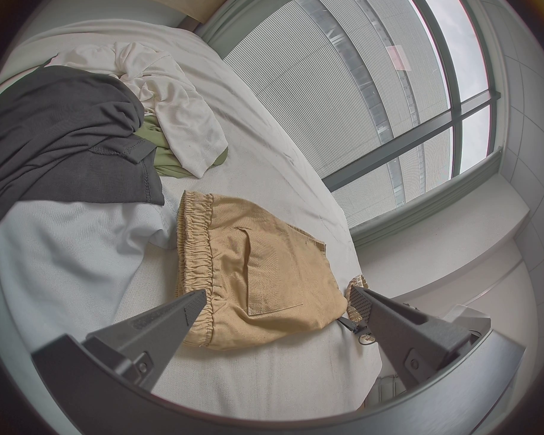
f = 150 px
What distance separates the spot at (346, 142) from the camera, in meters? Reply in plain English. From the lens, the spot at (346, 142) is about 1.16 m away.
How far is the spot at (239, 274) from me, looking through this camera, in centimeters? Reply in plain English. Relative to the camera, the spot at (239, 274) sits at a depth of 17 cm.
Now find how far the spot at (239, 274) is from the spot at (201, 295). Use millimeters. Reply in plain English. The real-world distance between the spot at (201, 295) and the spot at (239, 274) is approximately 89 mm.
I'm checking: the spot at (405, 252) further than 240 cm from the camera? no
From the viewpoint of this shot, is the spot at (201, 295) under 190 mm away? yes
